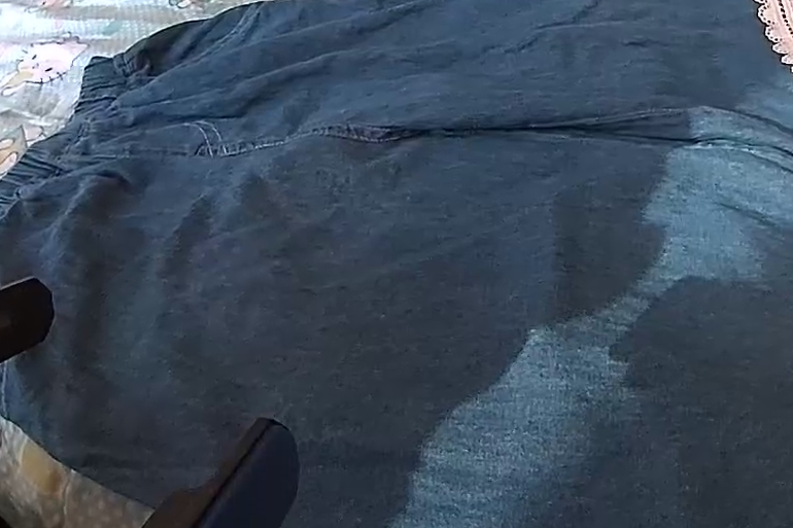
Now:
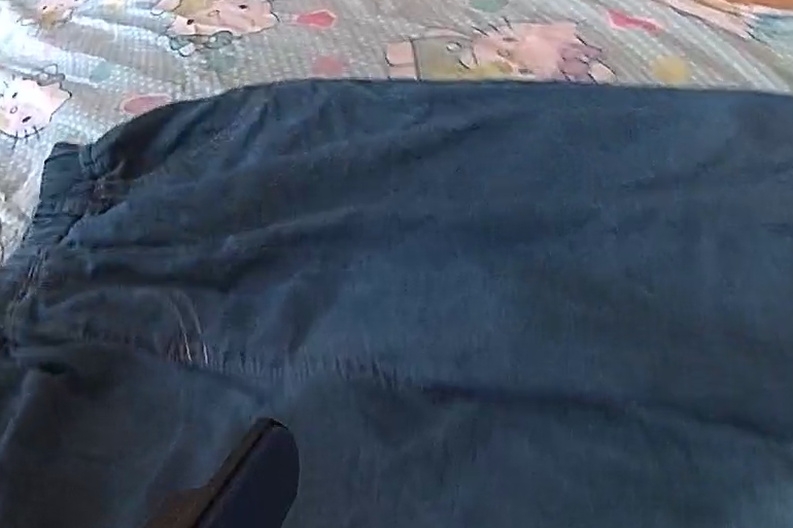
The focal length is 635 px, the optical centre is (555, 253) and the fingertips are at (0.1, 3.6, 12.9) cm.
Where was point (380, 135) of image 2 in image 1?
[344, 20]
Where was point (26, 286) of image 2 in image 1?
[78, 137]
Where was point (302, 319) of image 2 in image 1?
[296, 119]
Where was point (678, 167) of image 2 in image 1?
[559, 19]
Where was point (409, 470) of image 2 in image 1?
[372, 179]
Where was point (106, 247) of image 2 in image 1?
[144, 104]
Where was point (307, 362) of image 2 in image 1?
[301, 134]
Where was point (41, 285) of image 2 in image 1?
[92, 134]
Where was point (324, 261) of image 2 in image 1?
[310, 91]
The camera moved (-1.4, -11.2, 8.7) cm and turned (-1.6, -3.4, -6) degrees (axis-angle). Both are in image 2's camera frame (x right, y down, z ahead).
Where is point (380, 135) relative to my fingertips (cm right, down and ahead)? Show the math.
In image 1: (344, 20)
Lens distortion: too large to triangulate
Depth by eye ≈ 26.9 cm
Right of the camera ≈ -7.7 cm
Down from the camera ≈ -5.2 cm
Offset = (right, down, depth) - fingertips = (-7.7, -5.2, 26.9) - (0.1, 3.6, 12.9) = (-7.8, -8.8, 14.0) cm
Is that point where the fingertips would close? no
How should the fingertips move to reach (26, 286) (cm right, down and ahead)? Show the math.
In image 1: (78, 137)
Lens distortion: too large to triangulate
Depth by eye ≈ 20.0 cm
Right of the camera ≈ -22.6 cm
Down from the camera ≈ 1.4 cm
Offset = (right, down, depth) - fingertips = (-22.6, 1.4, 20.0) - (0.1, 3.6, 12.9) = (-22.7, -2.2, 7.1) cm
Is that point where the fingertips would close? no
